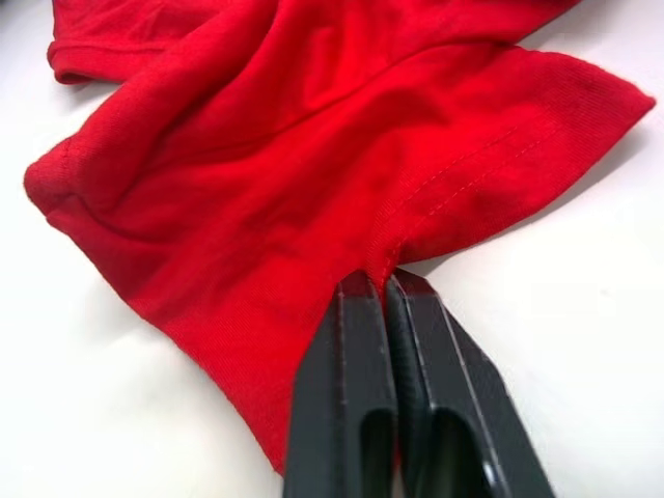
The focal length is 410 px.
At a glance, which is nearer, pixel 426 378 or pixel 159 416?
pixel 426 378

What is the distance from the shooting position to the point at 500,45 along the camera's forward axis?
0.11 meters

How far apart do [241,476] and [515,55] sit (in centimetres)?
12.6

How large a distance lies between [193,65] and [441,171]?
0.255 ft

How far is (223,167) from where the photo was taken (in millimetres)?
120

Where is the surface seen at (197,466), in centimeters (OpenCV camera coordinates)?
(-3.2, 5.1, 9.5)

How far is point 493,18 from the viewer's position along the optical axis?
0.376 feet

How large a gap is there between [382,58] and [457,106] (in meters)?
0.03

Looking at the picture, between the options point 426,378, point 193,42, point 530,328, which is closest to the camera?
point 426,378

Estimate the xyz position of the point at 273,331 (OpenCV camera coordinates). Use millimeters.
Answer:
(-15, 21, 101)

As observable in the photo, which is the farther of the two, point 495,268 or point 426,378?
point 495,268

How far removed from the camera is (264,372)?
0.314 ft

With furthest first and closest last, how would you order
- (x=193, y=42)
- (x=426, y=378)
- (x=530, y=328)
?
(x=193, y=42)
(x=530, y=328)
(x=426, y=378)

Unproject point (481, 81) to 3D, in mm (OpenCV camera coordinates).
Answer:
(42, -46, 113)

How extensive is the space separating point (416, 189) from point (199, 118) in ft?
0.22

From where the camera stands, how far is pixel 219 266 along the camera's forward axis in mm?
112

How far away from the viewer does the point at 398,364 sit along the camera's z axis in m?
0.07

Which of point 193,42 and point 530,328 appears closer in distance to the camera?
point 530,328

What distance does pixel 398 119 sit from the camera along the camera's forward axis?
11.5cm

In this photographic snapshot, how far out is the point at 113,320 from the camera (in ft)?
0.43

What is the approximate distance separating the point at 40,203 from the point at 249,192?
2.23 inches

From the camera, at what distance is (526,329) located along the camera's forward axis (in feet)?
0.29
